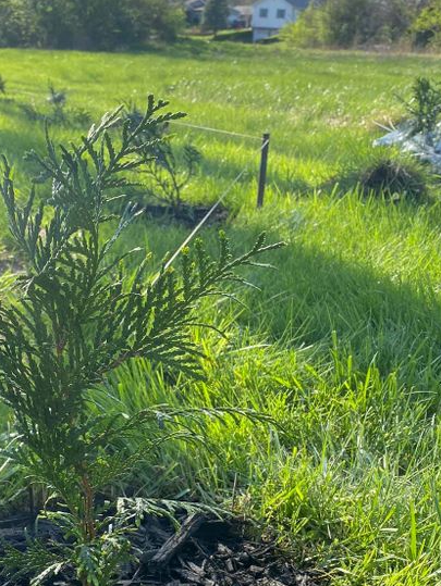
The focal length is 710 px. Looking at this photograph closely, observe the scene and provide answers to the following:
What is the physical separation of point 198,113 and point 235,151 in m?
3.79

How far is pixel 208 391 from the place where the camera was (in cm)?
256

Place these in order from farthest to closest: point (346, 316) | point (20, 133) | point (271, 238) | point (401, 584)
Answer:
1. point (20, 133)
2. point (271, 238)
3. point (346, 316)
4. point (401, 584)

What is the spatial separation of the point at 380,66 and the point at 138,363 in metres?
23.5

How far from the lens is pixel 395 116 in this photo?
33.5 feet

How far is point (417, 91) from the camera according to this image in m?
7.15

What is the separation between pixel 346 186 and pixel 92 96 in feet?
30.9

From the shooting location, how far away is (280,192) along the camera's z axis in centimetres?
574

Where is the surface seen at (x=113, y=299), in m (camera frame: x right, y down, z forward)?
(-0.22, 0.01, 1.46)

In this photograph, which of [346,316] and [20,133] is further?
[20,133]

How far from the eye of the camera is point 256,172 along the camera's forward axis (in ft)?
21.8

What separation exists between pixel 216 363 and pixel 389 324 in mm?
911

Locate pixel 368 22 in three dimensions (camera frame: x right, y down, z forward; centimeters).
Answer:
(957, -1763, 5062)

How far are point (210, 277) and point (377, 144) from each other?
6.67 meters

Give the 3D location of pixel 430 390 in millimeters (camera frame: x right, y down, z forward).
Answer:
(773, 369, 2679)

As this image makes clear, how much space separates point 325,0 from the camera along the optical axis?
5470 centimetres

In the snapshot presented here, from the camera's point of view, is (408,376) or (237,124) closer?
(408,376)

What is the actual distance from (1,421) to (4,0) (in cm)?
3863

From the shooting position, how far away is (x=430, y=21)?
44688 millimetres

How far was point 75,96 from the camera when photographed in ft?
45.8

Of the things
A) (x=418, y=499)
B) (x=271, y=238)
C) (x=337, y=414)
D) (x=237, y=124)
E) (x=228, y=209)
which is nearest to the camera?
(x=418, y=499)

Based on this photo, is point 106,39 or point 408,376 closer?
point 408,376

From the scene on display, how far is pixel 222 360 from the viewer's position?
9.38ft
